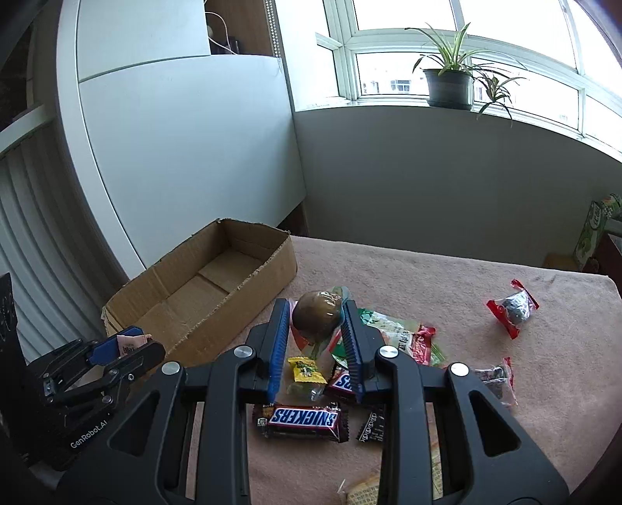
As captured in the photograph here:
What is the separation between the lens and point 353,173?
744 millimetres

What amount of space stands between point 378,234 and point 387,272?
0.542m

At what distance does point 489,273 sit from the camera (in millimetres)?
267

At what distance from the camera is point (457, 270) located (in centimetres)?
28.5

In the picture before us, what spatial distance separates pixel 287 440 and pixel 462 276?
0.926 feet

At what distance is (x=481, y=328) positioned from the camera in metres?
0.208

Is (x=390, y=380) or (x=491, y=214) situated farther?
(x=491, y=214)

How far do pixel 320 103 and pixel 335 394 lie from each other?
965 mm

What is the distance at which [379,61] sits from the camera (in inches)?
41.62

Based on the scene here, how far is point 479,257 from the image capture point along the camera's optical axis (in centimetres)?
70.0

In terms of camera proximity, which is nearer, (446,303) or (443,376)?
(443,376)

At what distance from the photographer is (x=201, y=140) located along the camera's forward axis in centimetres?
42.1

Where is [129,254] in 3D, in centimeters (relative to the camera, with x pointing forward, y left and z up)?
(30.8, 30.0, -1.6)

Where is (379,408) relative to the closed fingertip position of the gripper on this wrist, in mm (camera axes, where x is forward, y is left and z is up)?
(32, -55, -101)

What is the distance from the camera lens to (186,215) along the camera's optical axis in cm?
42.0

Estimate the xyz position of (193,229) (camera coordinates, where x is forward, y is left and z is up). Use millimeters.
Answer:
(443, 240, 31)

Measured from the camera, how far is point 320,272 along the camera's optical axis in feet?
1.081

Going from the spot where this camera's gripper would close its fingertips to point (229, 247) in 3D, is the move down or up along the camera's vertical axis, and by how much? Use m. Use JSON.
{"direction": "up", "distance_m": 0.032}

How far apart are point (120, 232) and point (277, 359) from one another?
0.363 meters

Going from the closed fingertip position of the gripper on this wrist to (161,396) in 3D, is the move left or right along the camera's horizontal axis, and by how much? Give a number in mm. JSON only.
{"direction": "left", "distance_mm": 46}

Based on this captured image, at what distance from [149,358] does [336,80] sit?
4.807 feet

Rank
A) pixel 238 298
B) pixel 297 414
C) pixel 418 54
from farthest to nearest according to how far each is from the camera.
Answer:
pixel 418 54, pixel 238 298, pixel 297 414

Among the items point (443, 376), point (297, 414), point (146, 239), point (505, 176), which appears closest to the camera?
point (443, 376)

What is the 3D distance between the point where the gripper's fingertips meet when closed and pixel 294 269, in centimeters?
19.7

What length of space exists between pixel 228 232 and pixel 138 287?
17.9 cm

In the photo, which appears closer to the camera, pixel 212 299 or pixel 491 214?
pixel 212 299

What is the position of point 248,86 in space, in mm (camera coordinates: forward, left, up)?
(501, 164, 409)
